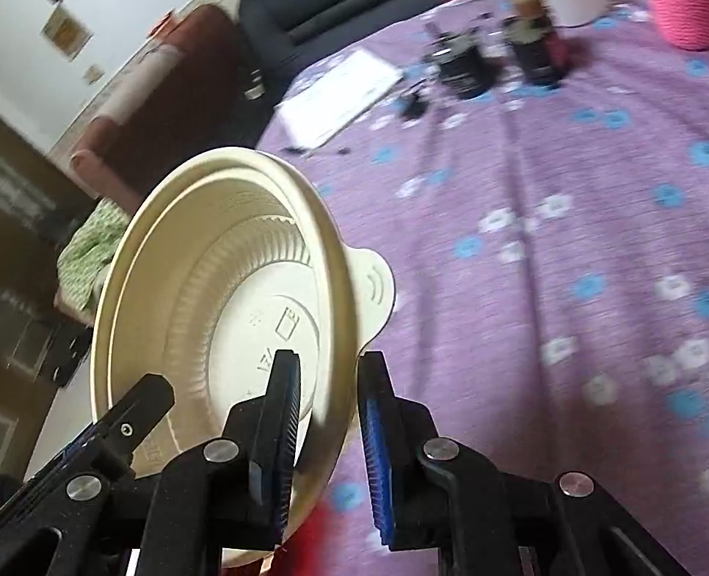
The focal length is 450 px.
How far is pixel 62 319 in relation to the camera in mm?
2822

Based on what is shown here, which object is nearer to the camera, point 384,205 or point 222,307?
point 222,307

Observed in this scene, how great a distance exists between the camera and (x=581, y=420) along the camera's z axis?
22.9cm

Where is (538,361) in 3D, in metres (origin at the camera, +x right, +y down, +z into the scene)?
(0.115, 0.047, 0.265)

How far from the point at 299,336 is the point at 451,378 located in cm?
15.6

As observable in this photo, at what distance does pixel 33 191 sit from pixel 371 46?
3.162 meters

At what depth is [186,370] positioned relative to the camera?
0.200m

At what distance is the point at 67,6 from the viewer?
1707 millimetres

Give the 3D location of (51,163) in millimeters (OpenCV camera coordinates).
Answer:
(-2324, -919, 2821)

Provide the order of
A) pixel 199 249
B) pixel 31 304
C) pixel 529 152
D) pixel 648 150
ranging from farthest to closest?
pixel 31 304 > pixel 529 152 > pixel 648 150 > pixel 199 249

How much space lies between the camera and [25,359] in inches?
100.17

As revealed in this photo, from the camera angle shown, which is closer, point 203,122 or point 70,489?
point 70,489

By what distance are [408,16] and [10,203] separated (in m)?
2.964

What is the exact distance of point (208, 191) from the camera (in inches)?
6.68

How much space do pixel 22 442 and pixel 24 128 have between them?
2.321 meters

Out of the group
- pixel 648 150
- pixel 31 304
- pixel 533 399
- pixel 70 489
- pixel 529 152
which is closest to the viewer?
pixel 70 489

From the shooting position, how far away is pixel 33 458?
237.1 cm

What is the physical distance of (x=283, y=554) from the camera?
27.9 centimetres

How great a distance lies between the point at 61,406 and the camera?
246.6 centimetres

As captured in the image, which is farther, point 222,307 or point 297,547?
point 297,547

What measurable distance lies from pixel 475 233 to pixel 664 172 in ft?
0.527

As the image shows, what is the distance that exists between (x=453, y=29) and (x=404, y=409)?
601mm

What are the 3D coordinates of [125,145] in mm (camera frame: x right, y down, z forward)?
(-740, -453, 1283)
